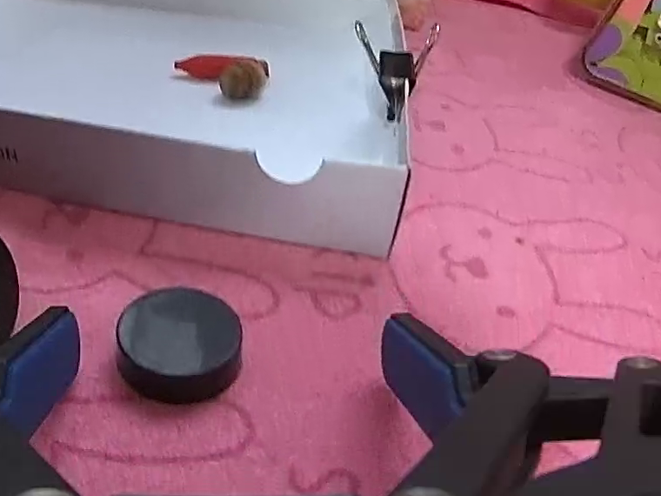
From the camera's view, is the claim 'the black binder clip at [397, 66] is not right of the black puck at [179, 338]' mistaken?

yes

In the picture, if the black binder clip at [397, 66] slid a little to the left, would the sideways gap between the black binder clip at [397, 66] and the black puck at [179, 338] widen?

no

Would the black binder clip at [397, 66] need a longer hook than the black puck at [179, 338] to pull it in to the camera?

yes

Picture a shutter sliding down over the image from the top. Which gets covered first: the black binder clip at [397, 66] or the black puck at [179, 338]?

the black binder clip

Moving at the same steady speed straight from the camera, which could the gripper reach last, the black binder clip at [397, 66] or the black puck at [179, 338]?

the black binder clip

